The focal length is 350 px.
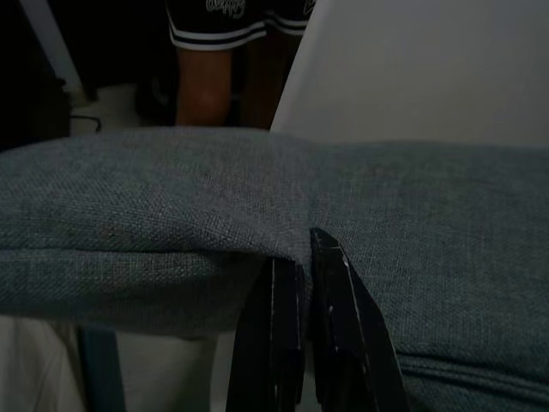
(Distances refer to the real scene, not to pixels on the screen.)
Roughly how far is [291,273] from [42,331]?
0.548m

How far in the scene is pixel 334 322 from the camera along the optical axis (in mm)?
72

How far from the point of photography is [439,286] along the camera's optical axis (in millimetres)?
102

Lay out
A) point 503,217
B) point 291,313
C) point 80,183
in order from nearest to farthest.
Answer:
point 291,313
point 80,183
point 503,217

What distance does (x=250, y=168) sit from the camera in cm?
11.8

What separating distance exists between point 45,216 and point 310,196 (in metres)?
0.080

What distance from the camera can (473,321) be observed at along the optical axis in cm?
9.3

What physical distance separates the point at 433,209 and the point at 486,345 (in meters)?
0.050

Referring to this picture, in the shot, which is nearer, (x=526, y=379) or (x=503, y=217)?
(x=526, y=379)

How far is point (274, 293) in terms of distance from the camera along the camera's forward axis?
3.03 inches

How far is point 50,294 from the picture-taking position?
0.087m

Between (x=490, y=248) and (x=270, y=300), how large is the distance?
0.257 feet

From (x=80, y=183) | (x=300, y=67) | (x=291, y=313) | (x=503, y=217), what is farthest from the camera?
(x=300, y=67)

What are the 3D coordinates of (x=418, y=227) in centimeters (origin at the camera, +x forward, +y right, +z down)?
(11.9, 4.8, 0.8)

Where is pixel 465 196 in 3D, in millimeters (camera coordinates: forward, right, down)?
(129, 70, -3)

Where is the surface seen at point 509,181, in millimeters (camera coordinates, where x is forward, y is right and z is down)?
(136, 91, -9)

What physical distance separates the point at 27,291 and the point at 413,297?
0.331 ft

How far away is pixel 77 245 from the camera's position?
0.284ft

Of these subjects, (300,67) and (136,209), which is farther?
(300,67)

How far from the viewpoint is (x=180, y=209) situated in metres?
0.088

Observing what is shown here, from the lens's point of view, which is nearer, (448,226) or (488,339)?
(488,339)

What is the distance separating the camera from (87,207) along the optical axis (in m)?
0.087

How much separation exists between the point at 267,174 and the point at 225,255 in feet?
0.115
